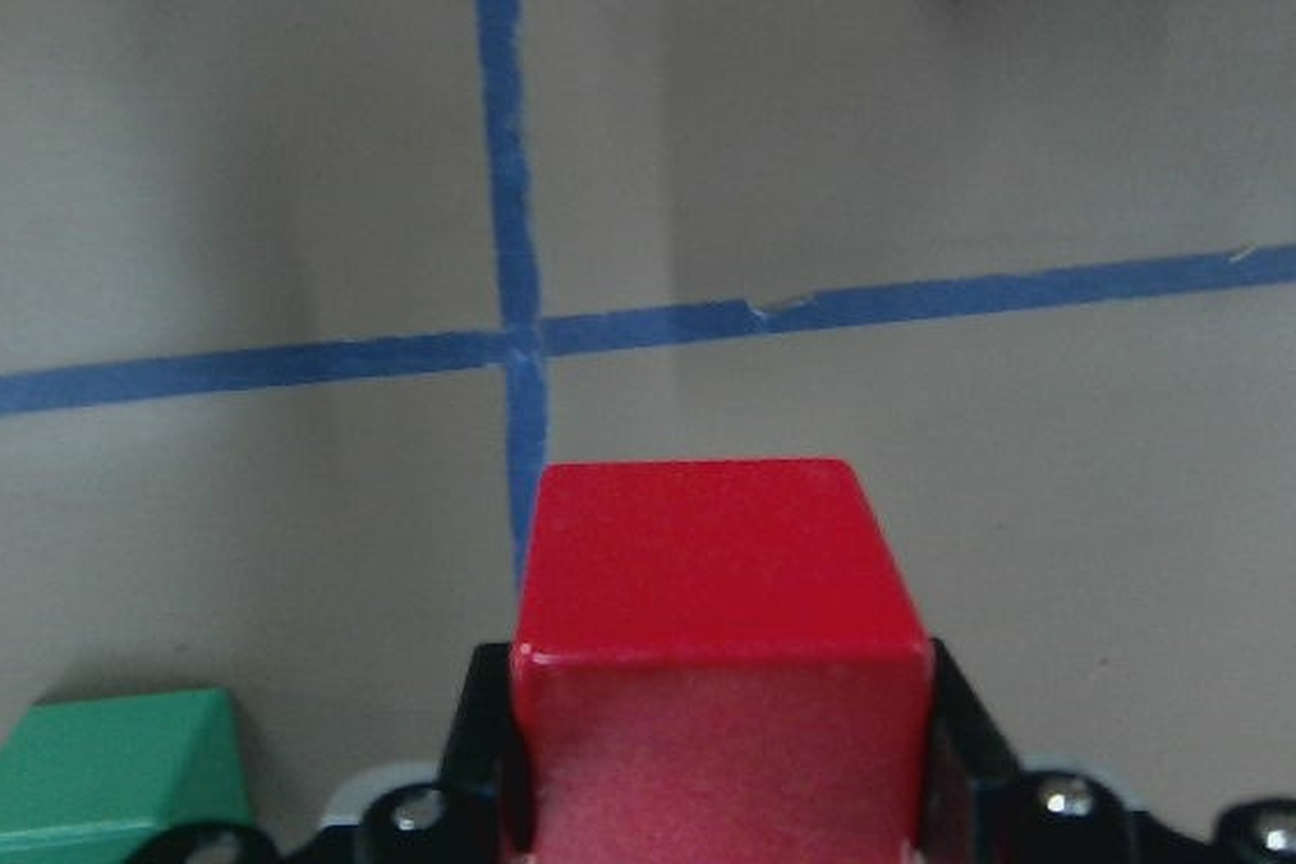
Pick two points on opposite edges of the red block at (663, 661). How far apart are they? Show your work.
Actual size ≈ 5.3 cm
Opposite edges: (513, 661), (931, 661)
Size in the image = 931 - 513 = 418 px
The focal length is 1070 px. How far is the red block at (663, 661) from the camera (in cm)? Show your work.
Depth = focal length · actual size / size in the image = 1070 · 5.3 / 418 = 13.6 cm
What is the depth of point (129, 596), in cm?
25.8
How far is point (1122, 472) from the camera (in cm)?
27.8
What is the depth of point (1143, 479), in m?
0.280
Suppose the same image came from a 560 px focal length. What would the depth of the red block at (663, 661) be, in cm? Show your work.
Depth = focal length · actual size / size in the image = 560 · 5.3 / 418 = 7.1 cm
